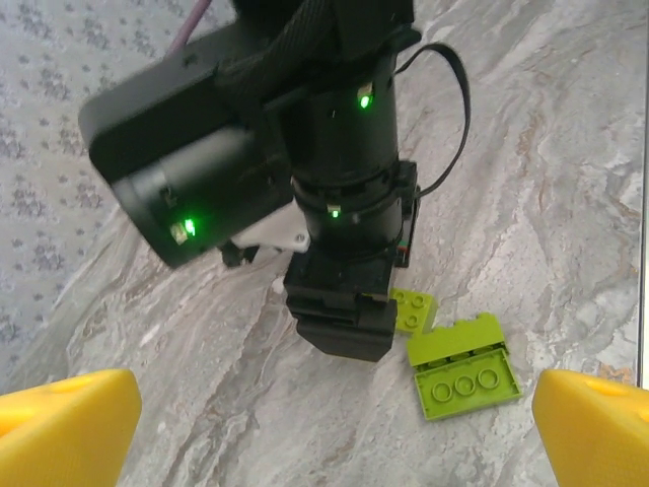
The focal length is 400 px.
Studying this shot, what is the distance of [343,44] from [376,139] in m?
0.05

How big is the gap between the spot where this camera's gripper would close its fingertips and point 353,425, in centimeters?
23.1

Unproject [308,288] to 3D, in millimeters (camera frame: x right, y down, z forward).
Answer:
(-12, 25, 222)

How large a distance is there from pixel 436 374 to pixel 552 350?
0.255ft

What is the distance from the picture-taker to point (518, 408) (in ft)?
0.84

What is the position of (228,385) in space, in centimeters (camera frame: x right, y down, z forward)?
(-9.5, 13.2, 37.3)

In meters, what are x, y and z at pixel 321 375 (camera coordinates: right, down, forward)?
(-0.006, 0.110, 0.332)

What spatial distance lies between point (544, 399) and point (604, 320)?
0.703 ft

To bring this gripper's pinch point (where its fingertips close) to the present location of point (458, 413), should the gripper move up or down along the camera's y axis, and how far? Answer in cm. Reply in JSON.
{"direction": "down", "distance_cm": 7.8}

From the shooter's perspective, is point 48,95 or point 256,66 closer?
point 256,66

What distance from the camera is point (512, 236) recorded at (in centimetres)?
31.5

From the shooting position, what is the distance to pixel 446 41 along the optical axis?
0.48 metres

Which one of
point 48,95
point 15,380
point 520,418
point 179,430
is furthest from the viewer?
point 48,95

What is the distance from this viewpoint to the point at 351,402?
12.17 inches

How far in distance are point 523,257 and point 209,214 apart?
24.8 centimetres

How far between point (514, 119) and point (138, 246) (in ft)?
1.65

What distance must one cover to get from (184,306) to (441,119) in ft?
1.16

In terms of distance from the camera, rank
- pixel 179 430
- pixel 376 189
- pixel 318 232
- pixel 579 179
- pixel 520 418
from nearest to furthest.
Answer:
pixel 376 189
pixel 318 232
pixel 520 418
pixel 579 179
pixel 179 430

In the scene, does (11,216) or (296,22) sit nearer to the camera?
(296,22)

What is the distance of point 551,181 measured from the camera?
32.4cm

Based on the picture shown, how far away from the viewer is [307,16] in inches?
4.86

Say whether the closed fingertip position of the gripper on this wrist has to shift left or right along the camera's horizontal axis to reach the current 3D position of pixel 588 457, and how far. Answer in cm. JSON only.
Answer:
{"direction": "right", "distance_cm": 4.8}

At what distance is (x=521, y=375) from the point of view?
26.4 cm

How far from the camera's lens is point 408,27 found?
0.15m

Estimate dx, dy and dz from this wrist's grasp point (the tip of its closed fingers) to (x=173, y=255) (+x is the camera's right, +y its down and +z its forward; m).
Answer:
(-0.061, -0.031, 0.058)

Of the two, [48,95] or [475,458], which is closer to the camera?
[475,458]

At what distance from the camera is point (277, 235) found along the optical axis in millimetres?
249
